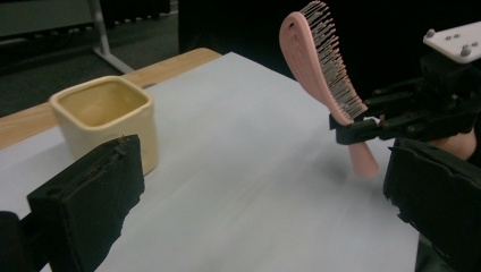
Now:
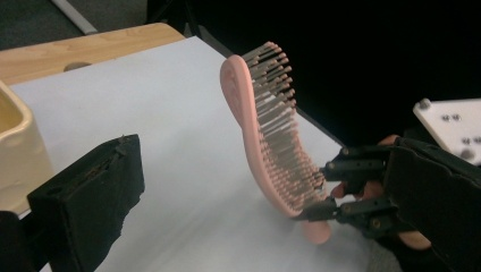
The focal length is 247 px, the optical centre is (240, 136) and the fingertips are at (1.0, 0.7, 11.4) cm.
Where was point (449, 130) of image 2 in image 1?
[452, 44]
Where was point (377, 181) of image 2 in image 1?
[410, 109]
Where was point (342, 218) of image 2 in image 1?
[383, 133]
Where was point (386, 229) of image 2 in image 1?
[420, 130]
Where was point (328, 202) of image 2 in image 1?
[369, 122]
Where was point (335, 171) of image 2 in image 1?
[371, 105]
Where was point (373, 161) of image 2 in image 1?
[402, 93]
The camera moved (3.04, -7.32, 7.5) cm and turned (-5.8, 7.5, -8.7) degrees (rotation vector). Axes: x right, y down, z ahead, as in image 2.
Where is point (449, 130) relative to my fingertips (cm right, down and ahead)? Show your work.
In image 1: (452, 44)
Lens distortion: small
With the camera's turn undone = (452, 44) rotated by (5.8, -7.5, 8.7) degrees = (419, 55)
Disparity in y = 55 - 130 = -75 px
Pixels from centre = 55 - 136 = -81 px
Depth = (focal length * move down - pixels from centre * move ahead) / disparity = (247 * (-7.32) - (-81) * 7.5) / (-75) = (-1808.04 - (-607.5)) / (-75) = -1200.54 / (-75) = 16.0 cm
Right of the camera: about 13.7 cm
Down from the camera: about -0.4 cm
Offset = (right, down, depth) - fingertips = (13.7, -0.4, 16.0) - (1.0, 0.7, 11.4) = (12.7, -1.1, 4.6) cm
Would closing now pinch that exact spot? no
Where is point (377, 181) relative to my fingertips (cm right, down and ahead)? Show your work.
In image 1: (410, 109)
Lens distortion: small
With the camera's turn undone = (410, 109) rotated by (5.8, -7.5, 8.7) degrees = (371, 109)
Disparity in y = 109 - 181 = -72 px
Pixels from centre = 109 - 136 = -27 px
Depth = (focal length * move down - pixels from centre * move ahead) / disparity = (247 * (-7.32) - (-27) * 7.5) / (-72) = (-1808.04 - (-202.5)) / (-72) = -1605.54 / (-72) = 22.3 cm
Right of the camera = (x - centre x) * depth / focal length = (377 - 240) * 22.3 / 247 = 12.4 cm
Down from the camera = (y - centre y) * depth / focal length = (181 - 136) * 22.3 / 247 = 4.1 cm
Offset = (right, down, depth) - fingertips = (12.4, 4.1, 22.3) - (1.0, 0.7, 11.4) = (11.4, 3.4, 10.9) cm
Would closing now pinch that exact spot? no
